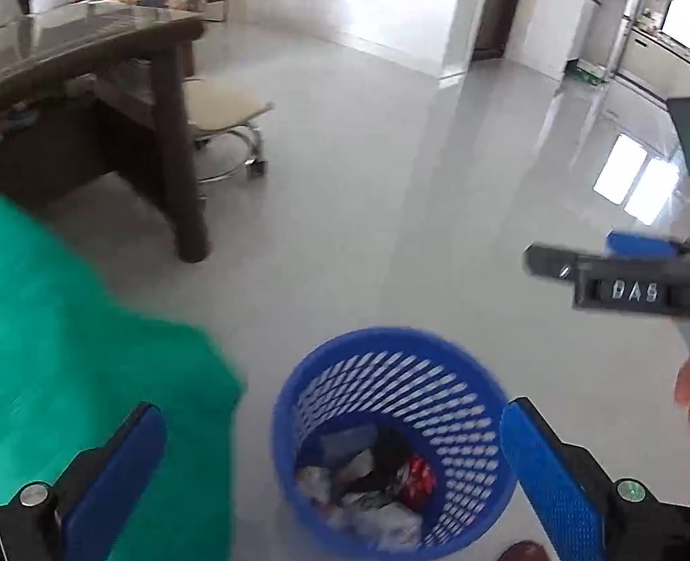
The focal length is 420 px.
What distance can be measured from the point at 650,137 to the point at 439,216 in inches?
101.11

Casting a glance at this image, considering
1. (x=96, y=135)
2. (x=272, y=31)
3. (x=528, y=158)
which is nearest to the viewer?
(x=96, y=135)

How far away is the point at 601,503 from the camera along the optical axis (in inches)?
2.37

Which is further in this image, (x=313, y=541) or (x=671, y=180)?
(x=671, y=180)

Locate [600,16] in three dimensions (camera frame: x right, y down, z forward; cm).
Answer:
(235.0, -244.1, 270.8)

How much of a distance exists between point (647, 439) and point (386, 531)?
2.107 ft

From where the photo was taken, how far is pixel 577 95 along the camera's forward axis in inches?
100.61

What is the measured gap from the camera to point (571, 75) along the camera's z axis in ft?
10.24

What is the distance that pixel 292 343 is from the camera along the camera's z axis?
0.71 metres

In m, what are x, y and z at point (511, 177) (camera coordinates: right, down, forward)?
(0.560, -0.348, 1.295)

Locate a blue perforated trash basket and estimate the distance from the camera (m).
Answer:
[335,382], 0.461 m

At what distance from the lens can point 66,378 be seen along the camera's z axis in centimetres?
14.2

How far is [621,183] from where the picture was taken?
60.12 inches

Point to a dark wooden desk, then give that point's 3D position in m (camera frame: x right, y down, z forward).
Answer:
(63, 64), at (-0.358, -0.282, 0.391)

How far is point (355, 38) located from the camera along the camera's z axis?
2.12m

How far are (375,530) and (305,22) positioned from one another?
2652 millimetres

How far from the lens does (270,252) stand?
2.837 feet

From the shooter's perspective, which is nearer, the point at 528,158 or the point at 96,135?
the point at 96,135

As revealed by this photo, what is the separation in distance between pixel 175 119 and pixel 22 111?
17.76 inches
